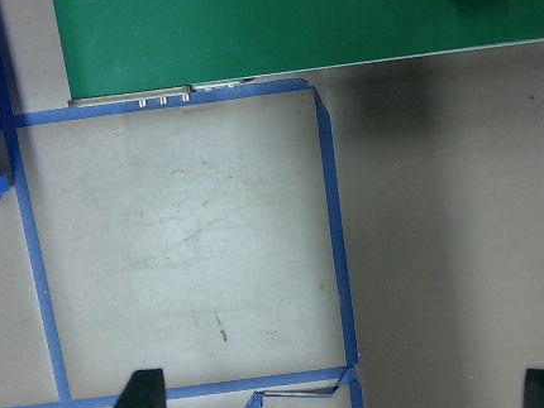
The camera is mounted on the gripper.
Between the surface at (68,67) and the surface at (338,224), the distance is 0.227 m.
Between the surface at (475,43) and the surface at (338,224), the one more in the foreground is the surface at (475,43).
Between the surface at (238,315) and the surface at (149,0), the one closer to the camera is the surface at (149,0).
As the crow flies, the surface at (310,51) to the surface at (475,43) is 0.105 m.
The distance from the camera to the surface at (68,67) comes out to 0.378 m.
